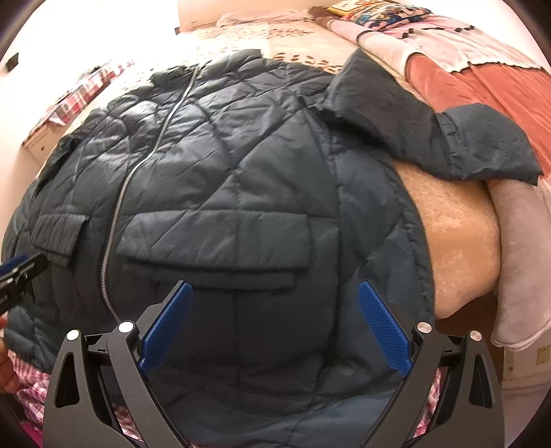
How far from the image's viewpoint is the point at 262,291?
13.1 centimetres

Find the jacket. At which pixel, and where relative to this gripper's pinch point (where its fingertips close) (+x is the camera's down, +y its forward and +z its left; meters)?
(241, 155), offset (-0.101, 0.056, 0.032)

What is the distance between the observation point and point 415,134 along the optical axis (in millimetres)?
207

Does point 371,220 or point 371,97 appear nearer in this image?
point 371,220

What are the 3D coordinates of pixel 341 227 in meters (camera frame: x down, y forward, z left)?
(0.001, 0.151, -0.048)

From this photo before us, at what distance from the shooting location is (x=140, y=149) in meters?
0.223

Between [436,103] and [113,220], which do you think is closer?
[113,220]

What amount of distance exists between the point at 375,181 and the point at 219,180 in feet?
0.429

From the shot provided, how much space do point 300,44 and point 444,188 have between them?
62.6 cm

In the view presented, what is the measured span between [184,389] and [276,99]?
0.334 m

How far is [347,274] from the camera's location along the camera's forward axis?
0.141m

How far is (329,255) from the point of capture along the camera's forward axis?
140mm

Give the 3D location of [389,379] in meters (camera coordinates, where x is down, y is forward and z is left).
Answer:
(0.104, 0.101, -0.077)

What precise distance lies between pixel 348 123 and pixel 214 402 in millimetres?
297

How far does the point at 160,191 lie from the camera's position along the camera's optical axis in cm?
15.9

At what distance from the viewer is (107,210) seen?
0.158 m

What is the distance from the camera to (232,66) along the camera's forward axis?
0.312 metres

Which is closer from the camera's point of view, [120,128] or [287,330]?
[287,330]
